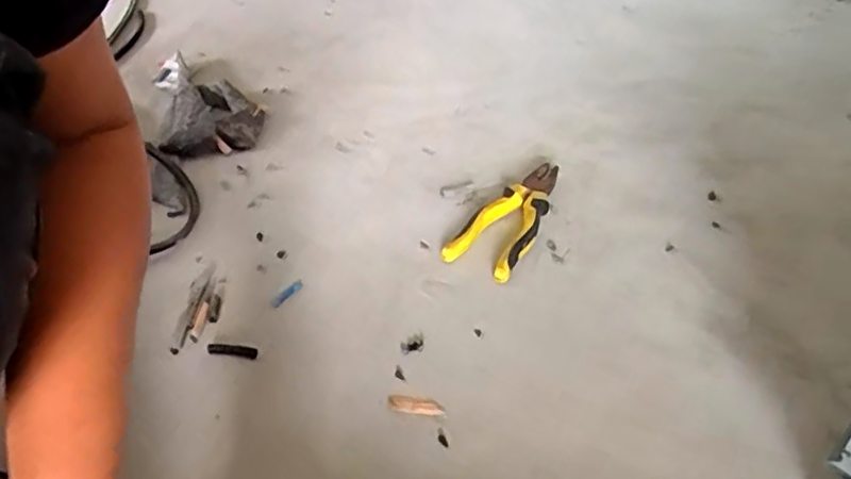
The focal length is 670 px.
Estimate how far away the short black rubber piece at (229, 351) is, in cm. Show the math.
Edge pixels: (207, 347), (258, 354)
Real size parallel to the image plane: about 4.3 cm
Size in the image = sqrt((258 - 207)^2 + (354 - 347)^2) = 51 px
Depth = focal length * real size / size in the image = 670 * 4.3 / 51 = 56.5 cm
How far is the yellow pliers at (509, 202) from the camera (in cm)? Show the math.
Edge pixels: (548, 162), (450, 263)
Real size parallel to the image plane: about 14.5 cm
Size in the image = sqrt((548 - 450)^2 + (263 - 162)^2) = 141 px
Depth = focal length * real size / size in the image = 670 * 14.5 / 141 = 68.9 cm
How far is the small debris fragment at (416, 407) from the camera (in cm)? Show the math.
Edge pixels: (387, 403), (444, 409)
Real size parallel to the image plane: about 4.4 cm
Size in the image = sqrt((444 - 387)^2 + (409 - 403)^2) = 57 px
Depth = focal length * real size / size in the image = 670 * 4.4 / 57 = 51.7 cm
